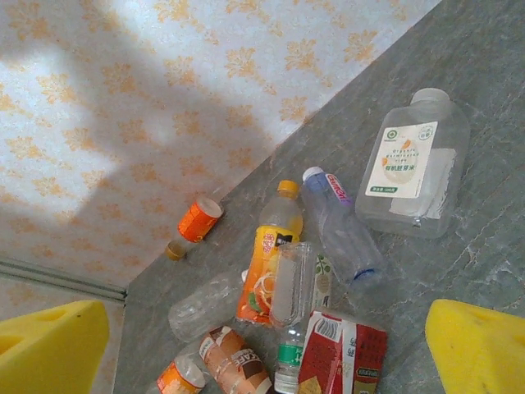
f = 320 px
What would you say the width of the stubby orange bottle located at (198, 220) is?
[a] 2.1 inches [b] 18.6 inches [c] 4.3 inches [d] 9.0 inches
a
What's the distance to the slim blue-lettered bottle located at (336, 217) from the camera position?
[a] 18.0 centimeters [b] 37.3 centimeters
b
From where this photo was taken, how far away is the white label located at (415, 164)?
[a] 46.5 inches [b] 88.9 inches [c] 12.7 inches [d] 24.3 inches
c
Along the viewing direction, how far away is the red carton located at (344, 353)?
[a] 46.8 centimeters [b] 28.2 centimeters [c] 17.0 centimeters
b
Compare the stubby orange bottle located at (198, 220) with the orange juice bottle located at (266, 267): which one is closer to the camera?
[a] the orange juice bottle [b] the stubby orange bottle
a
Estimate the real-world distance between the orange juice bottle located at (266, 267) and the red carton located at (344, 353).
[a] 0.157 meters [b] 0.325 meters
a
